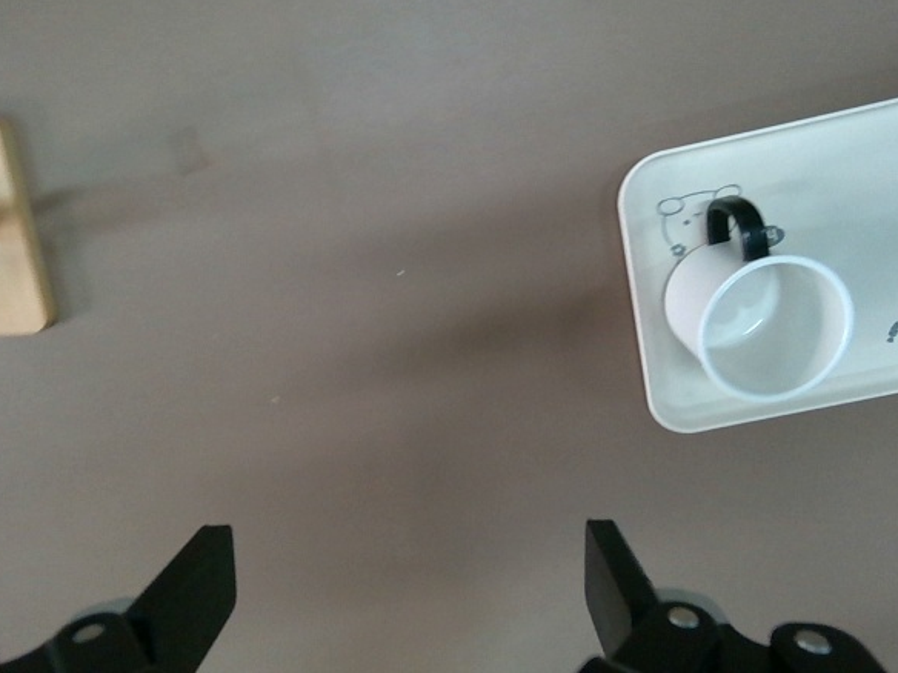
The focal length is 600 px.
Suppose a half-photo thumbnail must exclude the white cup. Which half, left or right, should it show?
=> left
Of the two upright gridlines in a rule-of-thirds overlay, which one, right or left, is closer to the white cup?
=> right
